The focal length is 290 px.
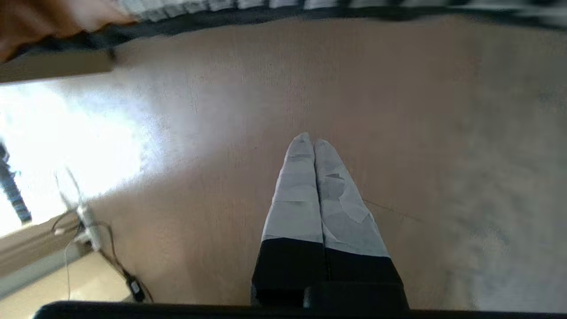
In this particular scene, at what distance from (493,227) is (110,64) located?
25.19 inches

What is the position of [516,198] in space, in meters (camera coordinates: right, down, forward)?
(0.190, 0.030, 0.231)

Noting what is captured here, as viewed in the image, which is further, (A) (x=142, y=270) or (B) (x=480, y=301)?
(A) (x=142, y=270)

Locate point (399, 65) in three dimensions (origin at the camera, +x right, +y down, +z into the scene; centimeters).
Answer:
(9.8, -8.2, 24.3)

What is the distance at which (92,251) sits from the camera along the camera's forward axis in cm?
136.9

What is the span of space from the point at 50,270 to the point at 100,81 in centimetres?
114.6

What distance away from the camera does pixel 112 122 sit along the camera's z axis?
0.66 m

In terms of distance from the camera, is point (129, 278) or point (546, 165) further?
point (129, 278)

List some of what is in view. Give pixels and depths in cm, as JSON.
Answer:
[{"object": "floor", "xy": [308, 95], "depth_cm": 30.9}, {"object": "plug", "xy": [88, 222], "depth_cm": 126.0}]

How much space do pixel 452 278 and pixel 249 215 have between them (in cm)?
30.5

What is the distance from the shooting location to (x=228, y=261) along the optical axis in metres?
0.62

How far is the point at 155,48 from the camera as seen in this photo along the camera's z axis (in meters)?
0.43

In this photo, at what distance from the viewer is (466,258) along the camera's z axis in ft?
0.91

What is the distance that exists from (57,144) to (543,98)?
1338 millimetres

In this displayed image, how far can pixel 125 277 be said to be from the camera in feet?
4.16

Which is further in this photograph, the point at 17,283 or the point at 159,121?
the point at 17,283

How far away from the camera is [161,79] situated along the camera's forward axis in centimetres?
45.7

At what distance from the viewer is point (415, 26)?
0.23 metres
